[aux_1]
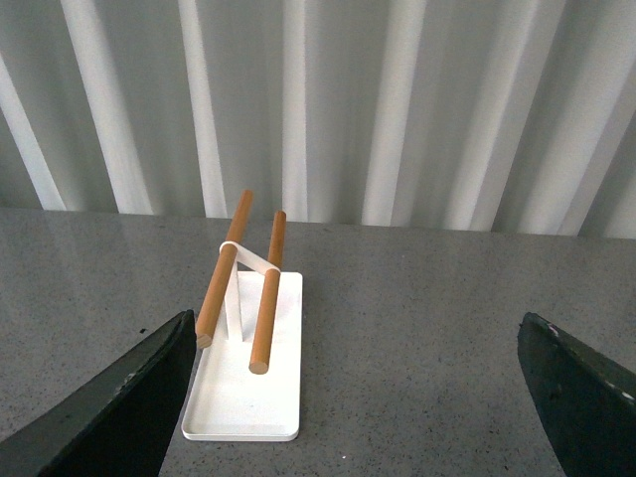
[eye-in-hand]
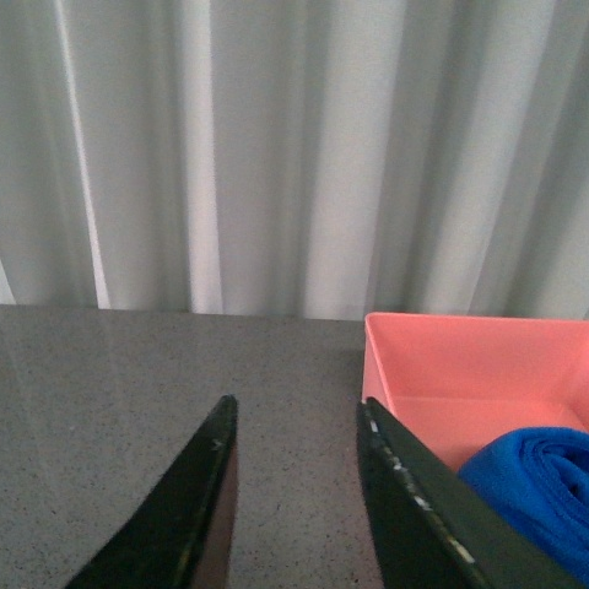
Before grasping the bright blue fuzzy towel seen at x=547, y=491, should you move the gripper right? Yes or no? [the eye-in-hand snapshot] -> Yes.
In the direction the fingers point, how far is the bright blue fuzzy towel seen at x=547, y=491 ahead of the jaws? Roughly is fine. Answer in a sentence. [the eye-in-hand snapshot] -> I'd say 15 cm.
